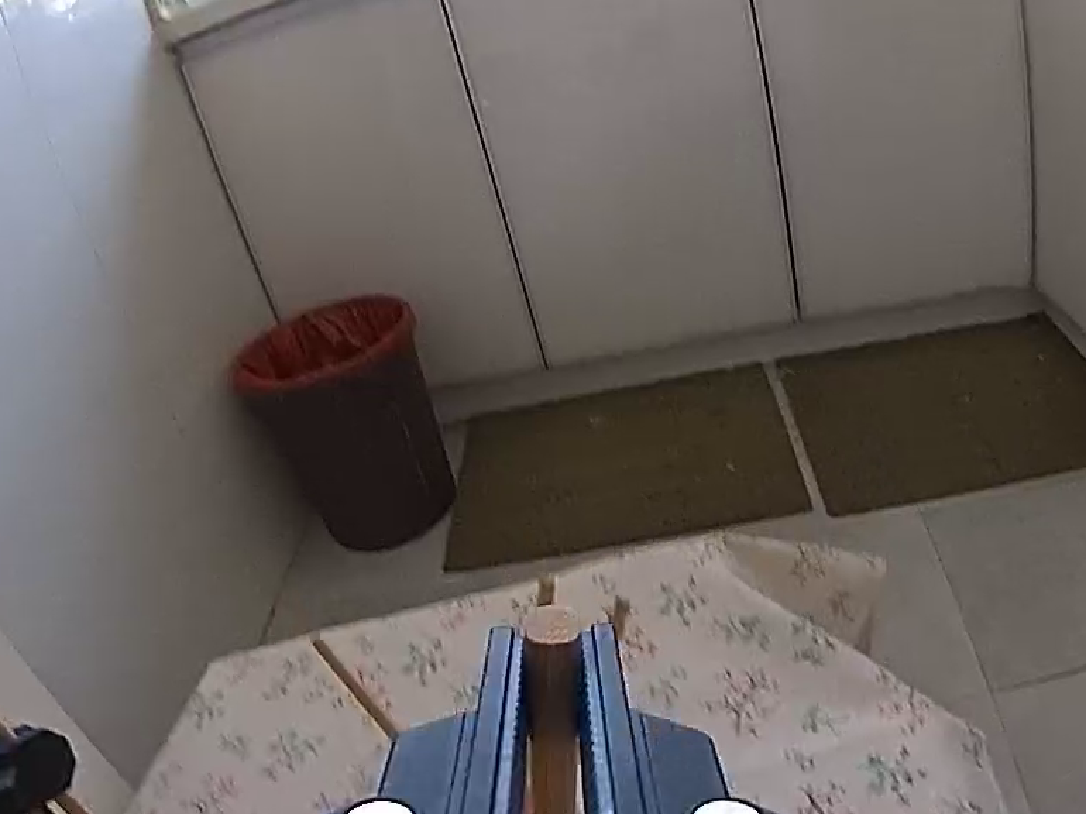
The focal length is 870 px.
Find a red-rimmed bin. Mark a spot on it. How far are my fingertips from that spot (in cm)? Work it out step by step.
Where the fingertips would meet: at (560, 685), depth ≈ 12.9 cm
Red-rimmed bin: at (337, 387), depth ≈ 106.7 cm
Ahead = object depth − fingertip depth = 106.7 − 12.9 = 93.8 cm
Right of the fingertips ≈ -27.1 cm
Down from the fingertips ≈ -10.9 cm
Distance = √(ahead² + right² + down²) = √(93.8² + (-27.1)² + (-10.9)²) = 98.2 cm
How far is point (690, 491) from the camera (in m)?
1.176
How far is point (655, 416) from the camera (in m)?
1.337
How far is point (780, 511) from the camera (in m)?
1.099
